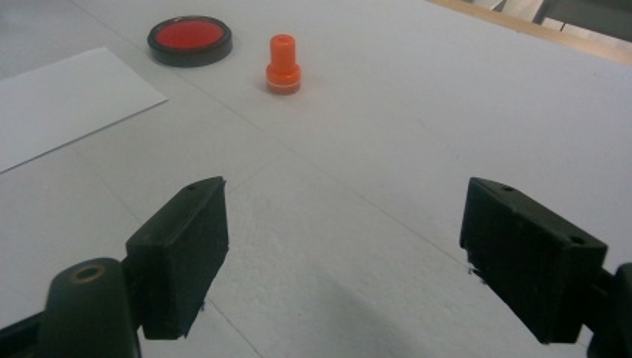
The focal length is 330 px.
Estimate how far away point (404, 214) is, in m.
0.18
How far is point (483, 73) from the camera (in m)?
0.28
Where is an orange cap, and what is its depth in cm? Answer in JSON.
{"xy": [283, 70], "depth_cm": 23.3}
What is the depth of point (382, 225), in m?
0.17
